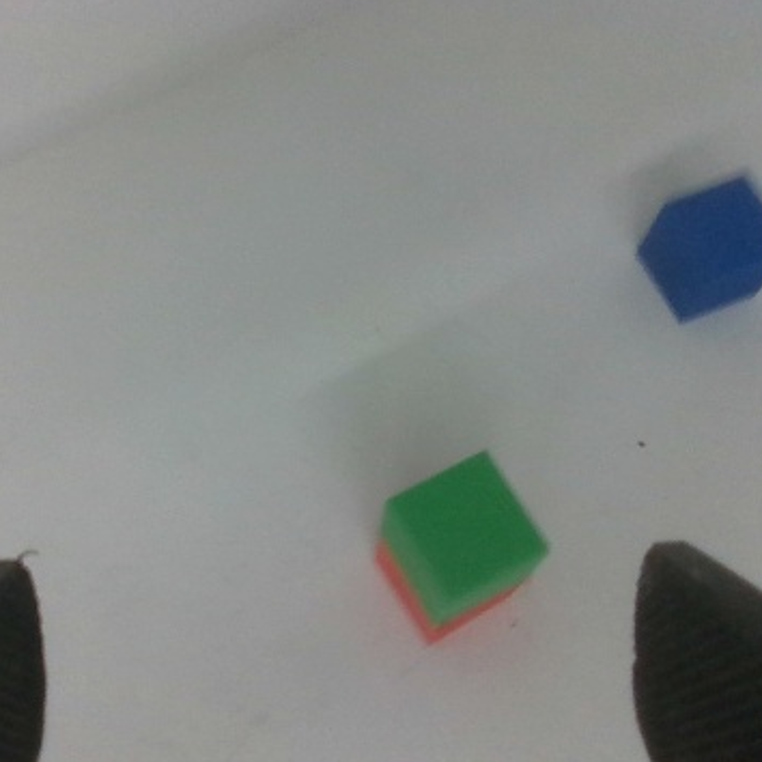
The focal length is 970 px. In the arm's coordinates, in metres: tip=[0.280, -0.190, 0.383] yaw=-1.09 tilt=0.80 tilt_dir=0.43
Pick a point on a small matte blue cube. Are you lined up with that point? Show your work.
Small matte blue cube: pixel (715, 246)
Going straight down, the gripper lands: below the picture
Offset right in the picture ≈ 0.222 m
Offset up in the picture ≈ 0.245 m
Picture right, in the arm's axes = (cos(yaw), sin(yaw)) = (cos(-1.09), sin(-1.09)) = (0.462, -0.887)
Picture up, in the arm's axes = (-sin(yaw), cos(yaw)) = (0.887, 0.462)
Move = offset right · picture right + offset up · picture up = 0.222 · (0.462, -0.887) + 0.245 · (0.887, 0.462) = (0.320, -0.084) m
Goal = tip + move = (0.280, -0.190) + (0.320, -0.084) = (0.600, -0.274) m
Length of the move = √(0.320² + (-0.084)²) = 0.331 m
Lined up (within 0.02 m)? 0.331 ≥ 0.02, so no
